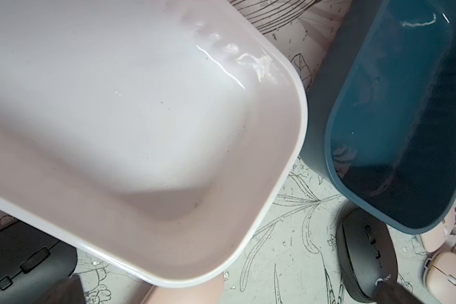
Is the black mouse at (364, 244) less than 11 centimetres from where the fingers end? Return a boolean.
false
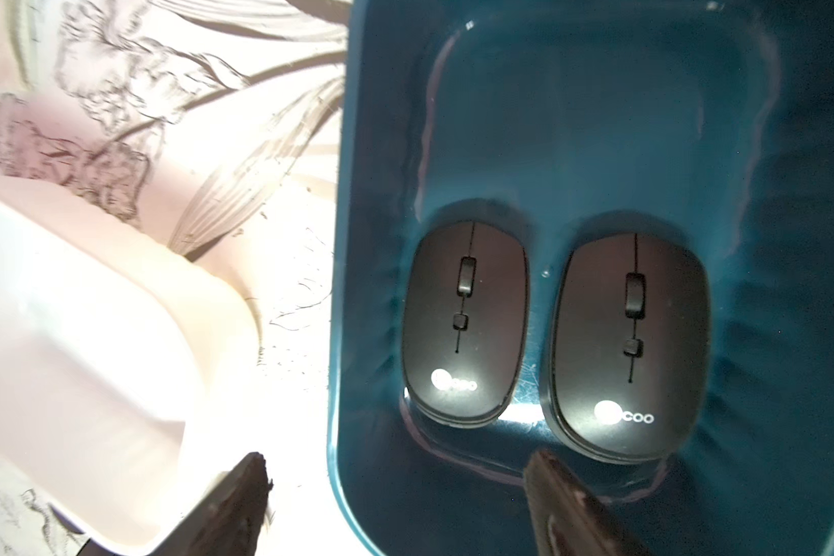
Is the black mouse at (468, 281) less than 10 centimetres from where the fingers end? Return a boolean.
true
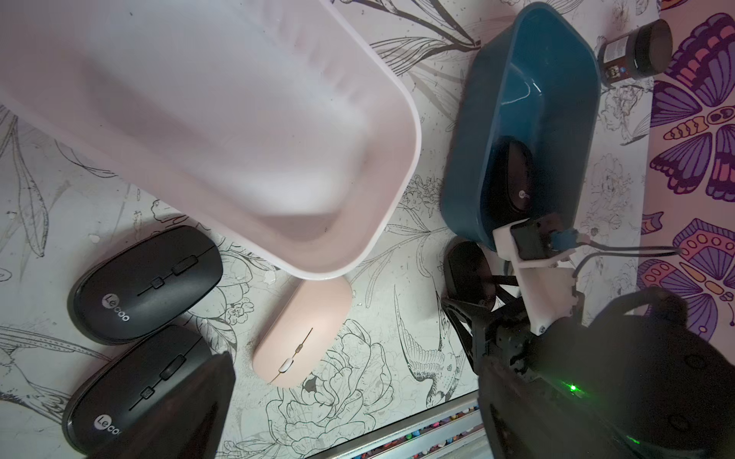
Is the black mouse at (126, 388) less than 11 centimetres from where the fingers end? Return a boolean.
false
